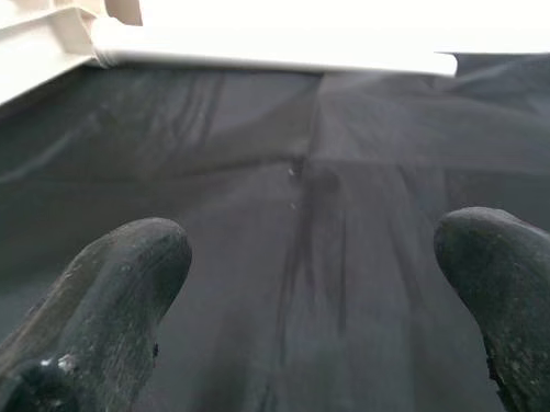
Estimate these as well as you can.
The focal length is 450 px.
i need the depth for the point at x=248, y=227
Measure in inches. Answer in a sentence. The depth is 9.1 inches.
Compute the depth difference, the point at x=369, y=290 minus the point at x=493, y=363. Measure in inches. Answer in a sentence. That's about 4.4 inches.
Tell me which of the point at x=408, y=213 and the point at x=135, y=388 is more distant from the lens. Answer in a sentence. The point at x=408, y=213 sits farther back.
